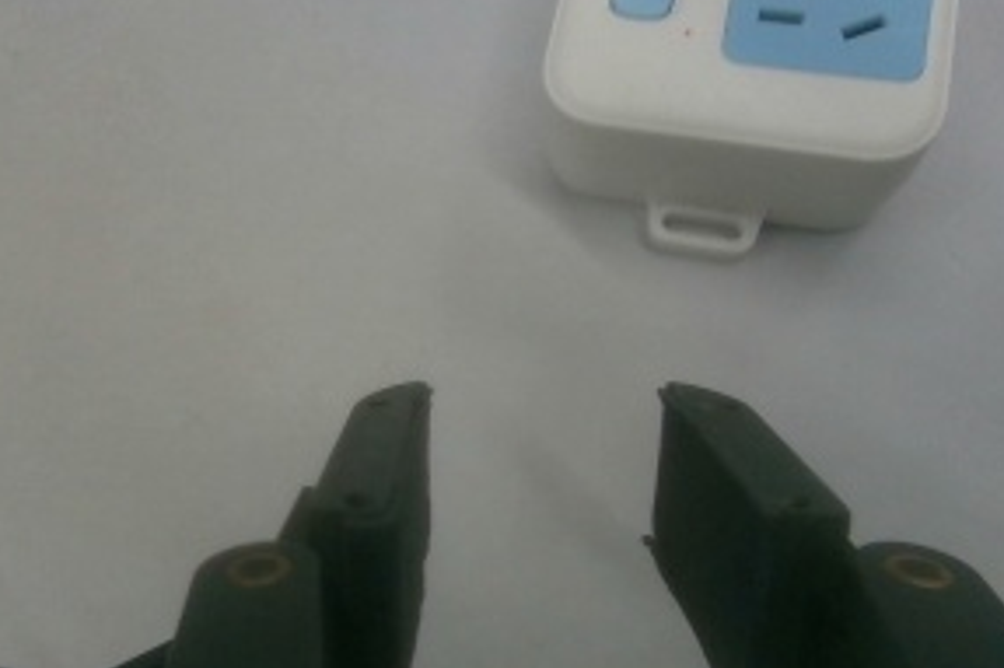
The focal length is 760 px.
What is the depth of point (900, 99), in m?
0.13
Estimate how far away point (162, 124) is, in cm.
18.0
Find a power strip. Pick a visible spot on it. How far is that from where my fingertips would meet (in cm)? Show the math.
Where the fingertips would meet: at (538, 435), depth ≈ 11.2 cm
Power strip: at (750, 85), depth ≈ 13.3 cm
Ahead = object depth − fingertip depth = 13.3 − 11.2 = 2.1 cm
Right of the fingertips ≈ 3.9 cm
Down from the fingertips ≈ -6.0 cm
Distance = √(ahead² + right² + down²) = √(2.1² + 3.9² + (-6.0)²) = 7.5 cm
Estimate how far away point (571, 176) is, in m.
0.15
